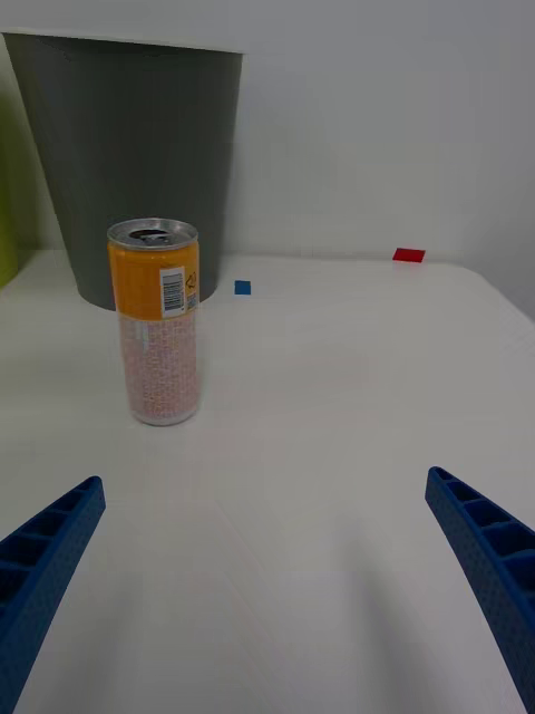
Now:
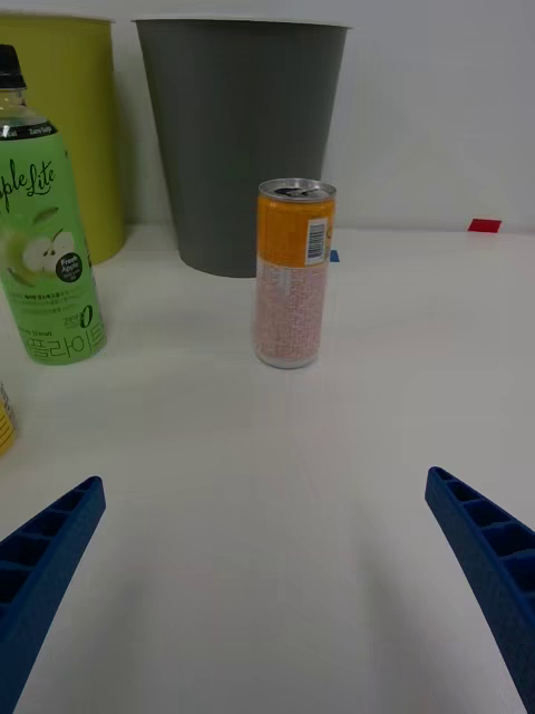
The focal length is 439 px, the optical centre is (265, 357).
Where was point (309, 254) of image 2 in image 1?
[166, 306]
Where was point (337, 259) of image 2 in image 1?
[248, 291]
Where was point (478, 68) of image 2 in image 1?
[392, 99]
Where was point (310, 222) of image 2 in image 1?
[162, 272]
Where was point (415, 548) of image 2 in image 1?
[254, 661]
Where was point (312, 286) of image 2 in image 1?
[176, 339]
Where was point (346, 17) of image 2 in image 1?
[253, 41]
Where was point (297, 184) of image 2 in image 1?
[157, 225]
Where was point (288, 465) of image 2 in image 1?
[131, 552]
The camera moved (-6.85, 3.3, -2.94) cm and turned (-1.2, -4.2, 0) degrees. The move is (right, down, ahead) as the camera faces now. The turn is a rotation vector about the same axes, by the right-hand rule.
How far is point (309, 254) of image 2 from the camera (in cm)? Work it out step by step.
Same point in image 1: (166, 306)
Lens distortion: small
Without the rotation = (166, 306) rotated by (1.2, 4.2, 0) degrees = (199, 297)
Parallax in x = 199 - 309 = -110 px
Pixels from centre = 199 - 265 = -66 px
Depth = (focal length * move right - pixels from centre * move ahead) / parallax = (439 * (-6.85) - (-66) * (-2.94)) / (-110) = (-3007.15 - 194.04) / (-110) = -3201.19 / (-110) = 29.1 cm
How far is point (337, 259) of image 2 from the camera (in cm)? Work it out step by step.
Same point in image 1: (248, 291)
Lens distortion: small
Without the rotation = (248, 291) rotated by (1.2, 4.2, 0) degrees = (280, 282)
Parallax in x = 280 - 337 = -57 px
Pixels from centre = 280 - 265 = 15 px
Depth = (focal length * move right - pixels from centre * move ahead) / parallax = (439 * (-6.85) - 15 * (-2.94)) / (-57) = (-3007.15 - (-44.1)) / (-57) = -2963.05 / (-57) = 52.0 cm
